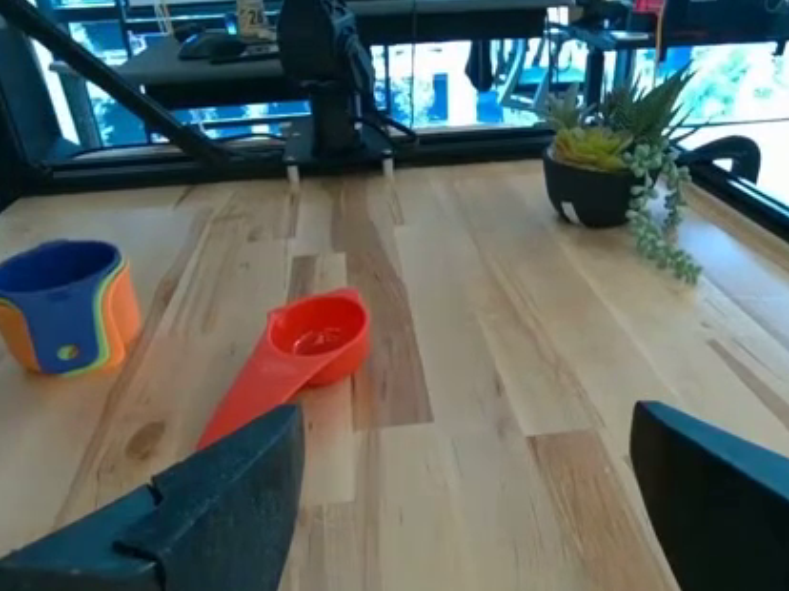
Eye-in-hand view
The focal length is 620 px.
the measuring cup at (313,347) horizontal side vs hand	left
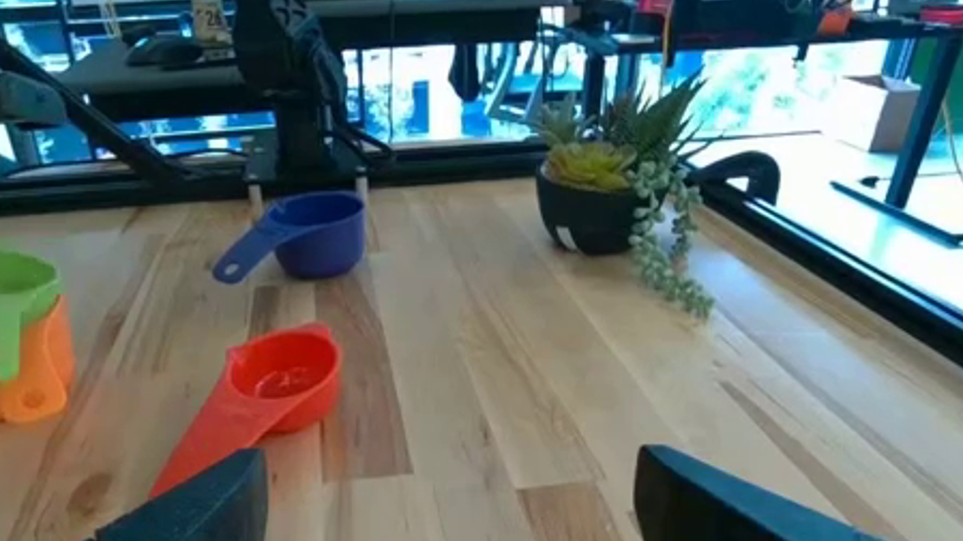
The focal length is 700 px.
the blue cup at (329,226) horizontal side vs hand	left
